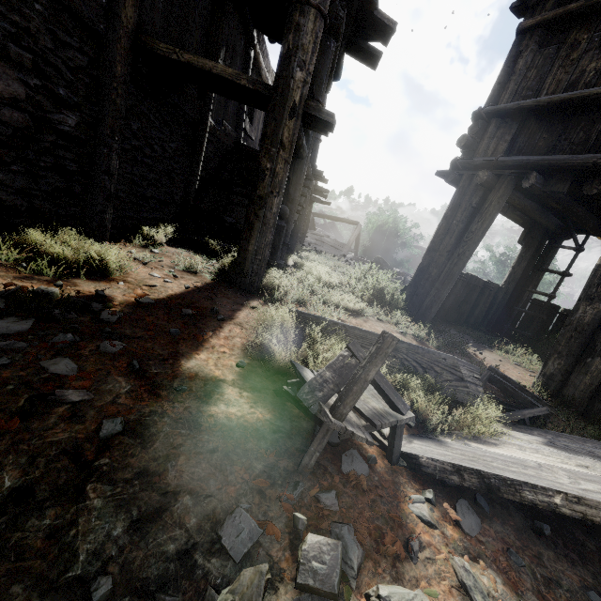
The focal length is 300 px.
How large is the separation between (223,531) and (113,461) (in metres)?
0.53

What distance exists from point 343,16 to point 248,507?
6.80m

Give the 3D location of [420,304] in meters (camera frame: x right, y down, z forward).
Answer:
(2.29, 0.08, 5.74)

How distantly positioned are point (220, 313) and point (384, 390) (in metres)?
1.92

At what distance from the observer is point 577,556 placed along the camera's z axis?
4.91 ft

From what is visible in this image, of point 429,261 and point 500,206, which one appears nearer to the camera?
point 500,206

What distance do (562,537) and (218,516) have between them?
1784 millimetres

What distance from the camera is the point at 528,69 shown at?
488 centimetres

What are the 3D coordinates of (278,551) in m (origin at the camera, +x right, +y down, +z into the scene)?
(-0.08, 0.93, 1.11)

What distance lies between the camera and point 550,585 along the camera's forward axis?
1.31m

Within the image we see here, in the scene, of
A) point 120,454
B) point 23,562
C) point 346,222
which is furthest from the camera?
point 346,222

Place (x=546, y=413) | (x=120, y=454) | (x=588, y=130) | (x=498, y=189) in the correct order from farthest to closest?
(x=498, y=189) → (x=588, y=130) → (x=546, y=413) → (x=120, y=454)

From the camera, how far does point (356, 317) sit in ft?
15.1

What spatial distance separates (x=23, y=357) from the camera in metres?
1.58

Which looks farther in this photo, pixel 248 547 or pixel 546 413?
pixel 546 413

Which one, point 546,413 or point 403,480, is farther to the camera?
point 546,413

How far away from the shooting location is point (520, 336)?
6.91m

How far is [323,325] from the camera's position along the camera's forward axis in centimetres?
283

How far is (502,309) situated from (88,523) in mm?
8978

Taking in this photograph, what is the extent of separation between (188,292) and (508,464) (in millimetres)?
3065

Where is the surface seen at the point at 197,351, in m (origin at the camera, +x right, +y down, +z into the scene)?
(-0.75, 0.37, 2.19)

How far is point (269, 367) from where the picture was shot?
2104 millimetres

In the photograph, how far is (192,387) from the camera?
1.78 metres
